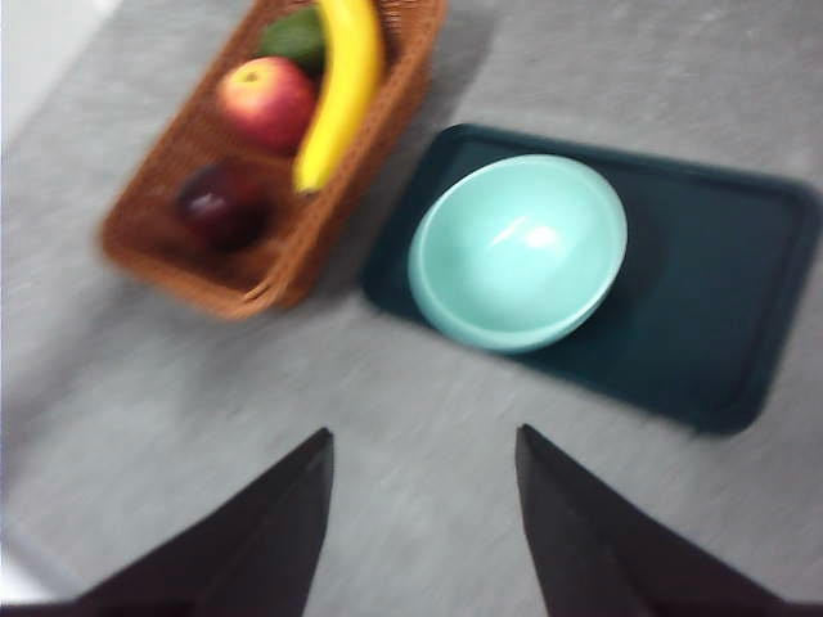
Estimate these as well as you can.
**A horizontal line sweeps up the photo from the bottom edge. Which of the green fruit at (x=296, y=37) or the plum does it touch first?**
the plum

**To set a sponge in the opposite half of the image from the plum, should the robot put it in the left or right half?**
right

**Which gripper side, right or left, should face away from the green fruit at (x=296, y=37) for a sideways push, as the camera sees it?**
right

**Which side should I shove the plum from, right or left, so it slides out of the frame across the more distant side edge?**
left

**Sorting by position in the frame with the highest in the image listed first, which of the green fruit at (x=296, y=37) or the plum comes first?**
the green fruit

